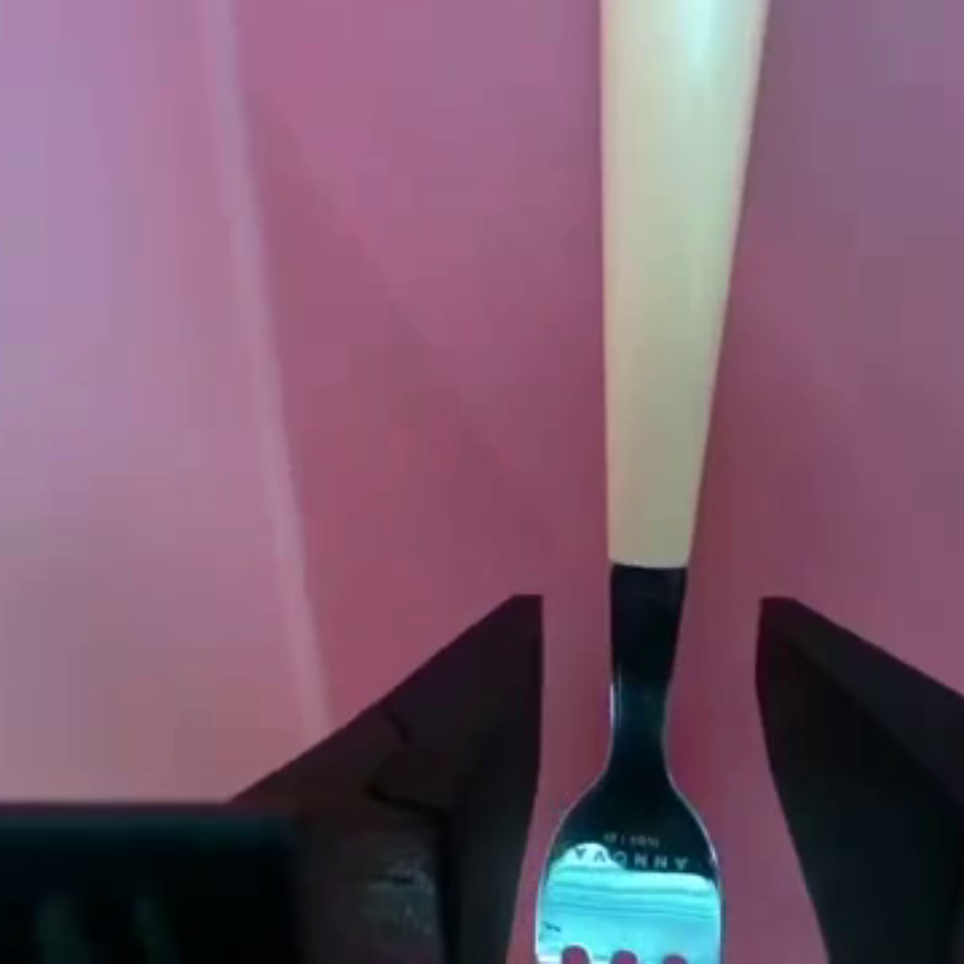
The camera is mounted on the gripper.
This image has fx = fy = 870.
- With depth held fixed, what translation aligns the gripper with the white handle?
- The horizontal and vertical correction to target the white handle is 0 millimeters to the right and 67 millimeters up.
